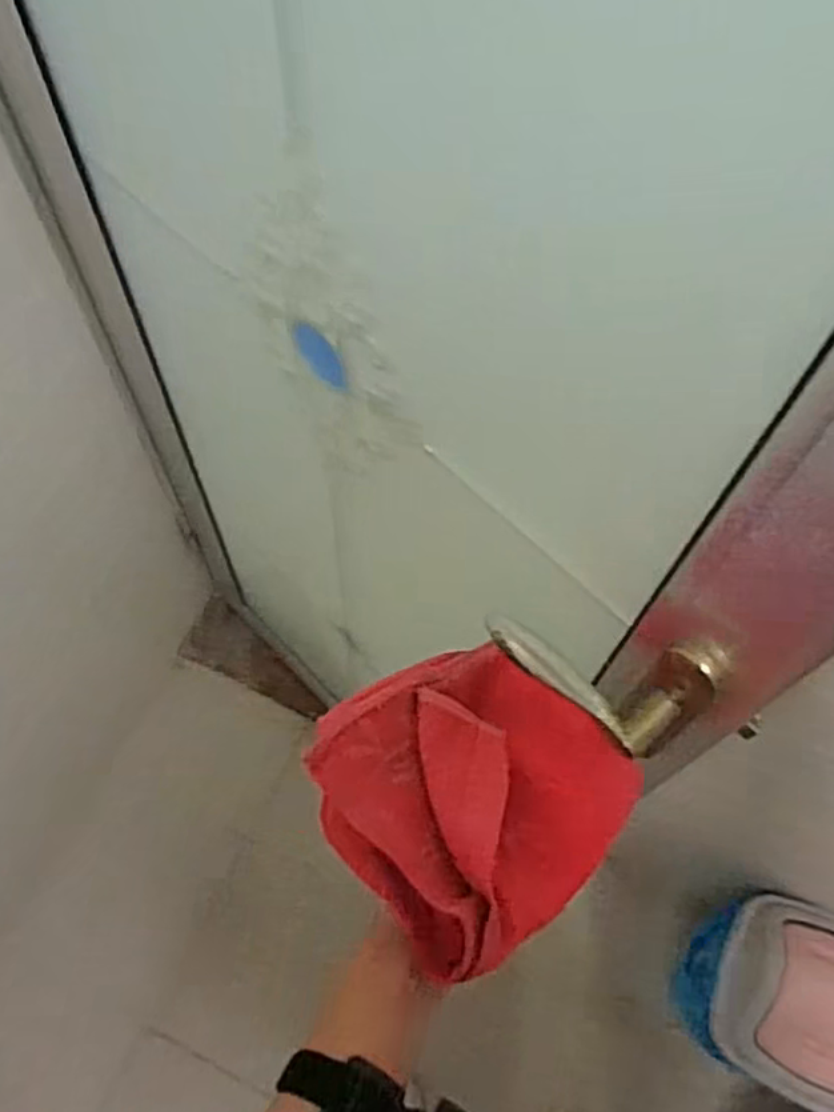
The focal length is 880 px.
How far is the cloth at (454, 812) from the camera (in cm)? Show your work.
Endpoints: (372, 684), (563, 910)
Real size: about 17.1 cm
Size in pixels = sqrt((563 - 372)^2 + (910 - 684)^2) = 296 px
Depth = focal length * real size / size in pixels = 880 * 17.1 / 296 = 50.8 cm
